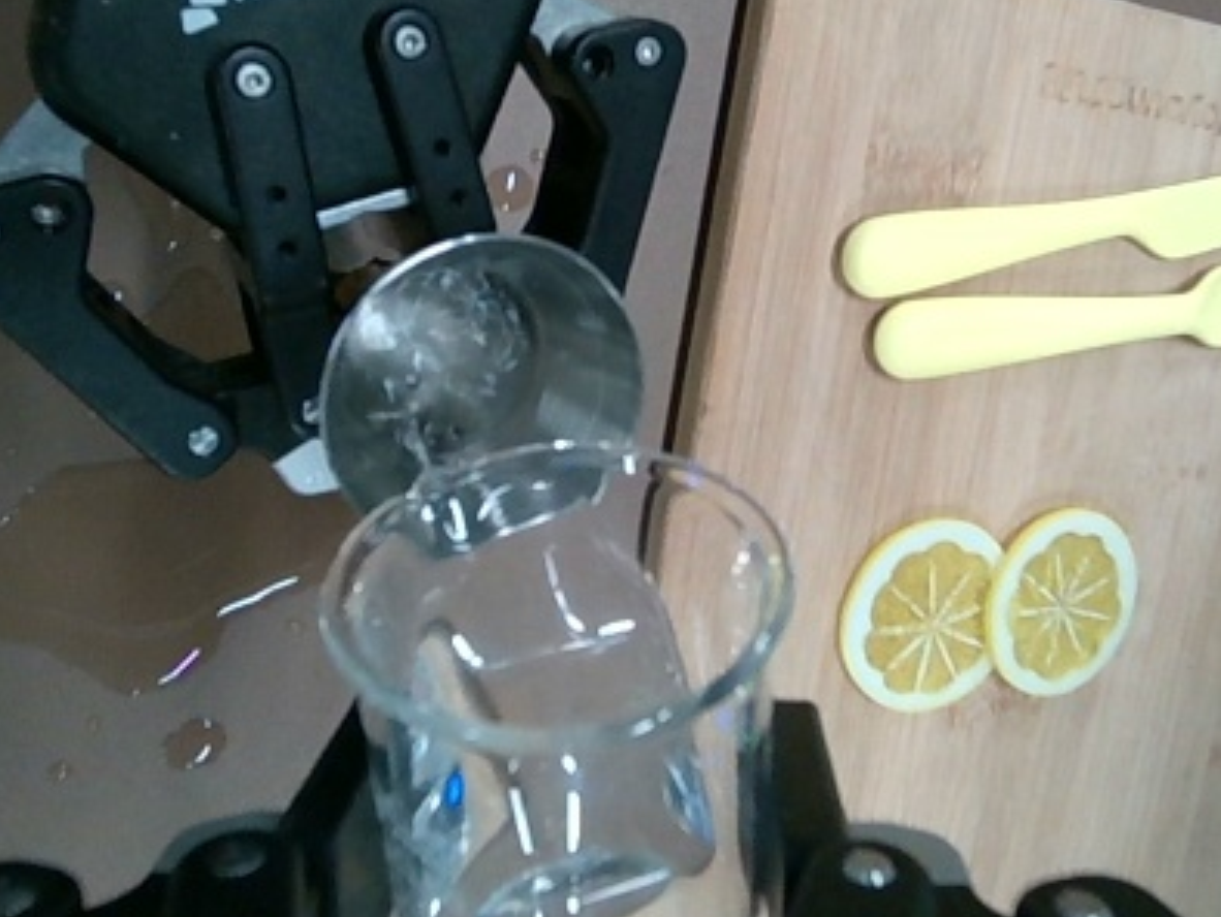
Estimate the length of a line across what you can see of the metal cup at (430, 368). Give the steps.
Physical size ≈ 4.3 cm
Edges: (319, 396), (626, 321)
Size in the image = √((626 − 319)² + (396 − 321)²) = 316 px
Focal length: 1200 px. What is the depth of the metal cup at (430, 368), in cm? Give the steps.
Distance = focal length × physical size ÷ size in the image = 1200 × 4.3 ÷ 316 = 16.3 cm
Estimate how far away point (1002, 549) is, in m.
0.350
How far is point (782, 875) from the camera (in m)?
0.126
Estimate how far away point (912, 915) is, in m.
0.108
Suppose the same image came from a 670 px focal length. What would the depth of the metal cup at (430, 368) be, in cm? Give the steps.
Distance = focal length × physical size ÷ size in the image = 670 × 4.3 ÷ 316 = 9.1 cm
